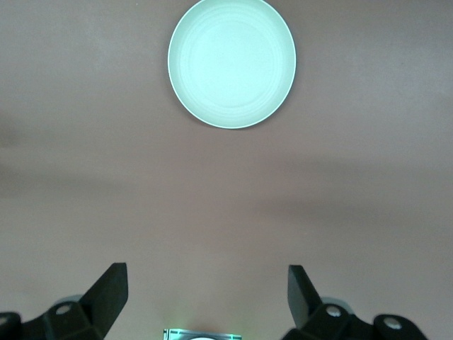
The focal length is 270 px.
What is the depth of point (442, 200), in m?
0.575
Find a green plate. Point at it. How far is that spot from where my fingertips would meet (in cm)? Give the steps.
Where the fingertips would meet: at (210, 270), depth ≈ 16.4 cm
Green plate: at (231, 49), depth ≈ 49.3 cm
Forward = object depth - fingertip depth = 49.3 - 16.4 = 32.9 cm
Right of the fingertips ≈ 1.7 cm
Down from the fingertips ≈ -27.9 cm
Straight-line distance = sqrt(forward^2 + right^2 + down^2) = sqrt(32.9^2 + 1.7^2 + (-27.9)^2) = 43.2 cm
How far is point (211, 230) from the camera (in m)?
0.596
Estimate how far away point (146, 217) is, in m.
0.588
